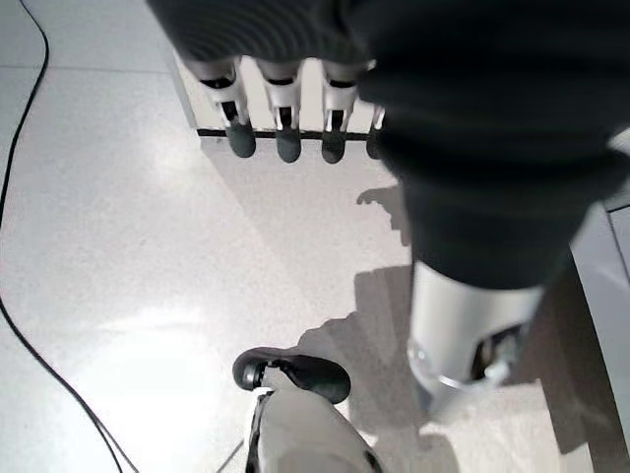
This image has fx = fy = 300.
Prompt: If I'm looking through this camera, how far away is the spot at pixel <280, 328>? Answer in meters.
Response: 0.500 m

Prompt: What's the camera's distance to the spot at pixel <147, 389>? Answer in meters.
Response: 0.456 m

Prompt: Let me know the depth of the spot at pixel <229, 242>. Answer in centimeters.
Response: 53.6 cm

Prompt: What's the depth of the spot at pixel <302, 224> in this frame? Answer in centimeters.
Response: 55.9 cm

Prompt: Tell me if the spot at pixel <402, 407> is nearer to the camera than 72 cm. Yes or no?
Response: Yes

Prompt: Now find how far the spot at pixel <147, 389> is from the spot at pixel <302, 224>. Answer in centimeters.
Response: 36.1 cm

